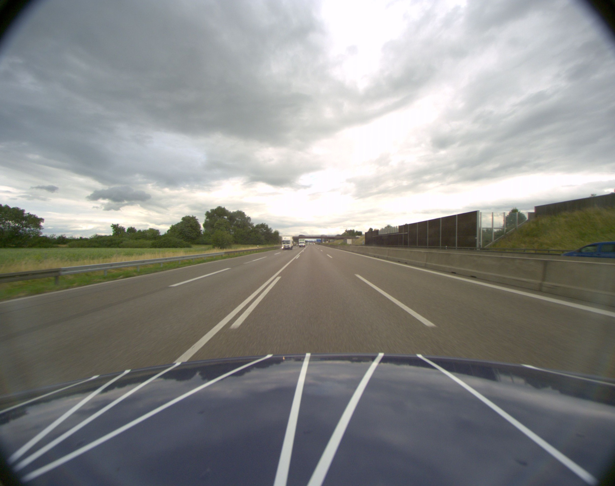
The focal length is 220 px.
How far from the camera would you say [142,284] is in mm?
9588

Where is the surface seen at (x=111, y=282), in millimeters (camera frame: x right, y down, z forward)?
(-9159, 1702, 10023)

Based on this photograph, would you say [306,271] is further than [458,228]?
No

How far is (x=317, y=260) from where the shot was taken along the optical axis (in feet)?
65.4

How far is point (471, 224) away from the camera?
3679 cm

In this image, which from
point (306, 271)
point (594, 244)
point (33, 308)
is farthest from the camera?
point (594, 244)

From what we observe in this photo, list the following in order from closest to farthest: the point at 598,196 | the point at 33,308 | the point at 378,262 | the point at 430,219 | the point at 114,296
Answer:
the point at 33,308, the point at 114,296, the point at 378,262, the point at 598,196, the point at 430,219

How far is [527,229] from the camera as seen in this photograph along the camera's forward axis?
3484 cm

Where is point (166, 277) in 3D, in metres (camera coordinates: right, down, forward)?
(-7.58, 1.70, 11.54)

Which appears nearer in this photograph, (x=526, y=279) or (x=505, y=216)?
(x=526, y=279)

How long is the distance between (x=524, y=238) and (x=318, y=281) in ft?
134

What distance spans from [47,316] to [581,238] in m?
44.9

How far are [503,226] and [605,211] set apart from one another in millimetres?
11596

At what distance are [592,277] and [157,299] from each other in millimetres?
11479

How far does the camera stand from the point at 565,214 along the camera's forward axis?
31663 mm

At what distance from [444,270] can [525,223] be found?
41125 millimetres

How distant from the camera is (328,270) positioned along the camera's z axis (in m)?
12.6

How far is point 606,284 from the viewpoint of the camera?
4.71m

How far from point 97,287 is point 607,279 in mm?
16089

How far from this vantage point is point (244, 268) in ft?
50.0

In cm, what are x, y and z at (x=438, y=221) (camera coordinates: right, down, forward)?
(2789, -520, 4626)

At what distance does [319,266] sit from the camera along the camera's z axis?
49.1ft

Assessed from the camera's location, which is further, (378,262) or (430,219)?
(430,219)
